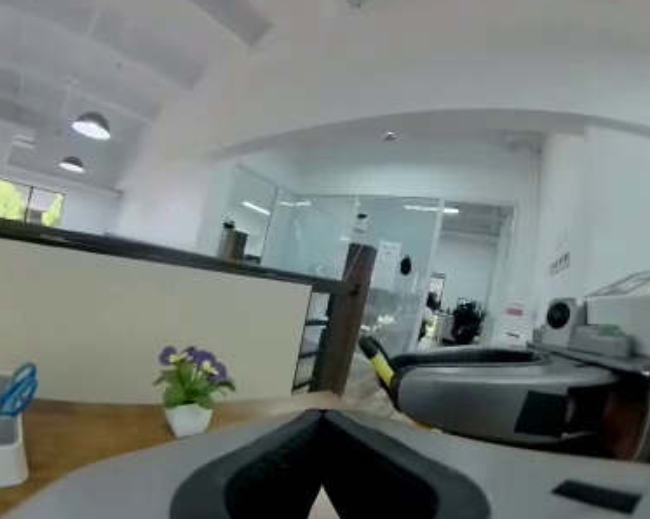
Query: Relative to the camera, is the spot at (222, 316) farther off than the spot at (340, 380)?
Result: No.
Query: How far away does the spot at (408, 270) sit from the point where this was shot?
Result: 11.0 feet.
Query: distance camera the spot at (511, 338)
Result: 6.3 feet.
